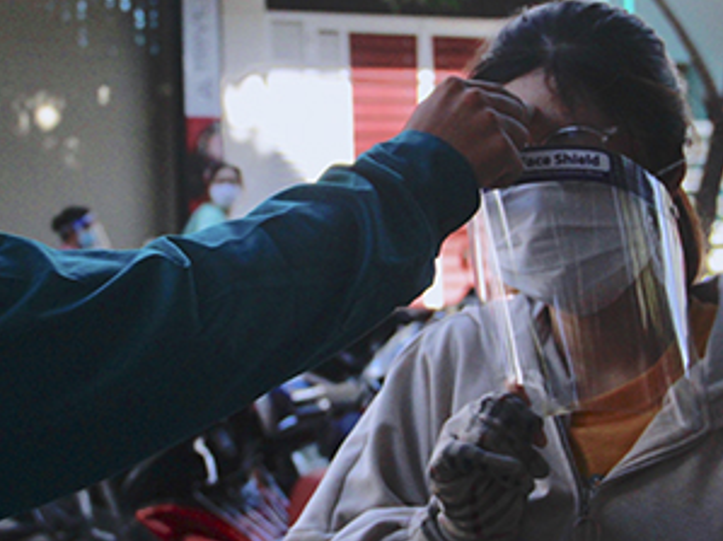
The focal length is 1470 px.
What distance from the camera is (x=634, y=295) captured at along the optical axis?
1730 mm

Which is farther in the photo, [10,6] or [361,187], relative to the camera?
[10,6]

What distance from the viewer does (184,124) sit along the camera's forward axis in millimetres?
10567

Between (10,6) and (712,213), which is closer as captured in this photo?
(712,213)

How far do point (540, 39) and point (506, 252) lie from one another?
0.36 meters

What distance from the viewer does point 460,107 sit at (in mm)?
1334

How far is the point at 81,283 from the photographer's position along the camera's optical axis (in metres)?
1.16

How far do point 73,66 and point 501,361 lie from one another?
9125 millimetres

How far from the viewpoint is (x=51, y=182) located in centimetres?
1053

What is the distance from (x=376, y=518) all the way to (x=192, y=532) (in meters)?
3.38

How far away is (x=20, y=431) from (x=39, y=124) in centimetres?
960

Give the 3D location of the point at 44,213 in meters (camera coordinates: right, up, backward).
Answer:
(-2.28, 0.41, -10.53)

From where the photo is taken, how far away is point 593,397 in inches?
72.9

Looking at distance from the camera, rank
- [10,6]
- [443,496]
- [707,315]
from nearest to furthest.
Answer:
[443,496], [707,315], [10,6]

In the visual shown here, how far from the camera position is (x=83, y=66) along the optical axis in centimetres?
1064

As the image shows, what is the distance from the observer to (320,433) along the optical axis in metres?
6.68

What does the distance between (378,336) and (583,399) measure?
5713mm

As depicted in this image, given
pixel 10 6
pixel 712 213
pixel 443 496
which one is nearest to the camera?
pixel 443 496

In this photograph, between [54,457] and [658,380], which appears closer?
[54,457]

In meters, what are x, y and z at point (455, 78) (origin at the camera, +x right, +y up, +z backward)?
(0.09, 0.18, -1.36)

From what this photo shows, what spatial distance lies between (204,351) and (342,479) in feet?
3.00

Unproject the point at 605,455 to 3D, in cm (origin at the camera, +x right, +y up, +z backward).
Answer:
(32, -24, -194)

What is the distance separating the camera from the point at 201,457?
6319mm
